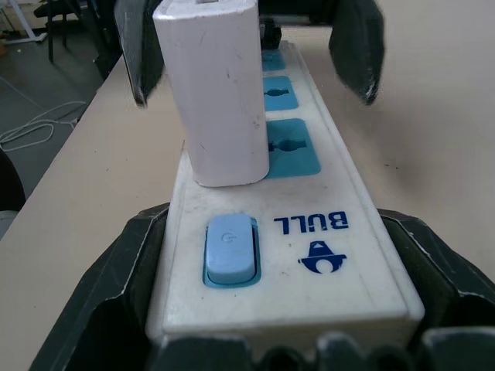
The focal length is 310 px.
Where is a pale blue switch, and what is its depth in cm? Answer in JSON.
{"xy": [229, 256], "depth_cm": 6.7}
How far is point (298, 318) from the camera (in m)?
0.060
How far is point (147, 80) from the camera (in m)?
0.097
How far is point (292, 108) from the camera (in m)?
0.119
